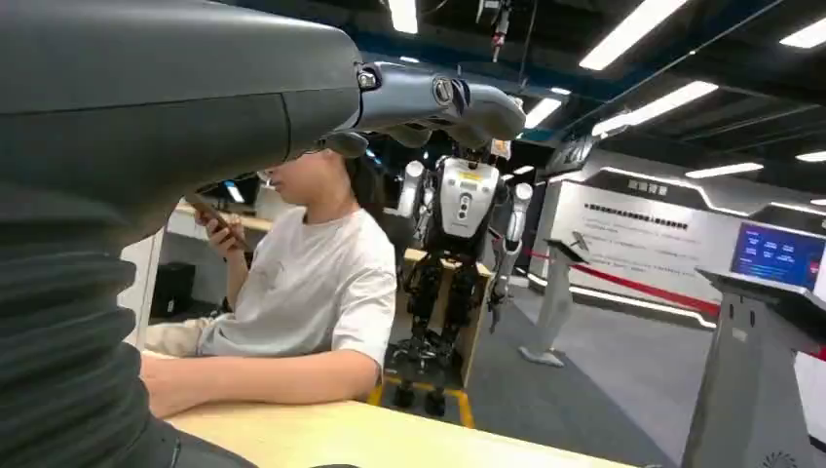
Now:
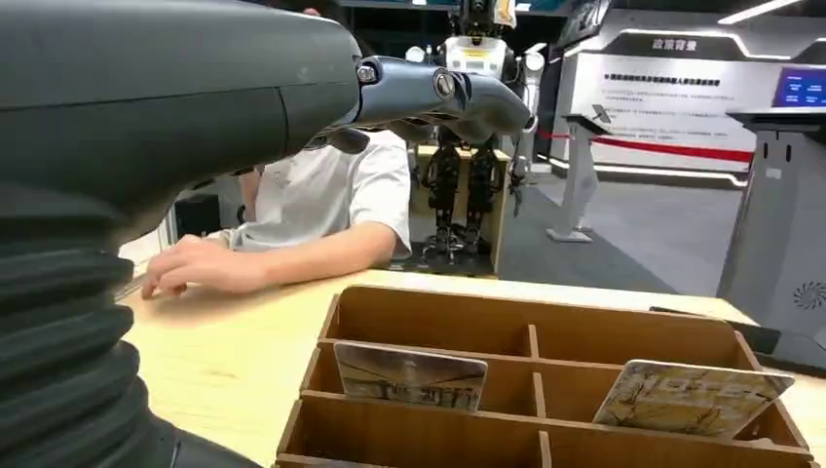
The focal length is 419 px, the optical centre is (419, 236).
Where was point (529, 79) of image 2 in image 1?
[517, 206]
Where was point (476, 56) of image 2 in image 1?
[471, 178]
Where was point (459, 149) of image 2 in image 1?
[444, 261]
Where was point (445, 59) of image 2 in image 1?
[442, 177]
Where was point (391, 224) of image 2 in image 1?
[373, 354]
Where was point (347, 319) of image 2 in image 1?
out of view
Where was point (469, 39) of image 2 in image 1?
[465, 163]
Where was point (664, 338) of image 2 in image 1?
out of view
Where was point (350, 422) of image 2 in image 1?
out of view
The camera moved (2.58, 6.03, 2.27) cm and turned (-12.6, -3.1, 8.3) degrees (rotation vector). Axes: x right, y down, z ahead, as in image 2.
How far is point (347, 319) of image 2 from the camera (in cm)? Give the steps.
Match in image 1: out of view, so can't triangulate
Depth: about 19.8 cm
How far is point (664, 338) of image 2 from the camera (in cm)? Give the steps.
Match in image 1: out of view, so can't triangulate
Depth: about 18.4 cm
